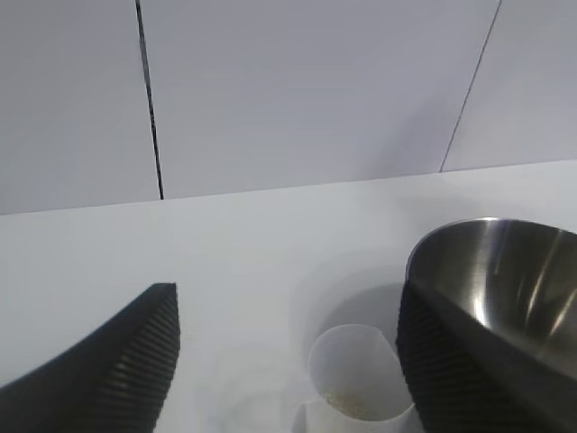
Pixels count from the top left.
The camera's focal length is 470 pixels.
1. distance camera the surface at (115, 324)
0.097 meters.
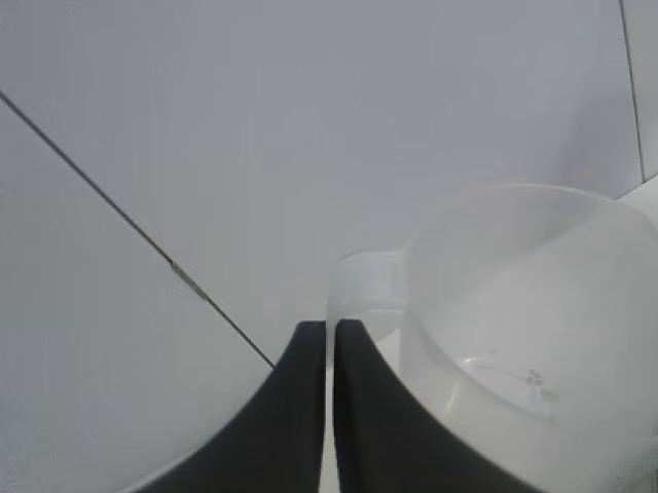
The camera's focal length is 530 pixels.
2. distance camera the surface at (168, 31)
0.295 meters.
